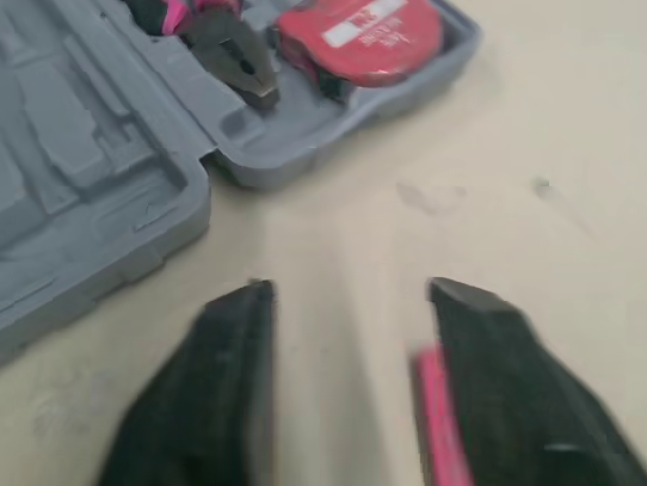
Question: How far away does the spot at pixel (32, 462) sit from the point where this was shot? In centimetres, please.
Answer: 14.1 centimetres

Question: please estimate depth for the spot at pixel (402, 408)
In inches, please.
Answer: 5.9 inches

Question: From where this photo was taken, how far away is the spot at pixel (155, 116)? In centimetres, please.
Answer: 17.9 centimetres

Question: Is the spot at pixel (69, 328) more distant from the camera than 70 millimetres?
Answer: Yes

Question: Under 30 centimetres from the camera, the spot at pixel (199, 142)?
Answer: Yes

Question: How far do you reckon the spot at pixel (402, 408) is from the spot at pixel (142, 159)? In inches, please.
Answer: 5.1 inches

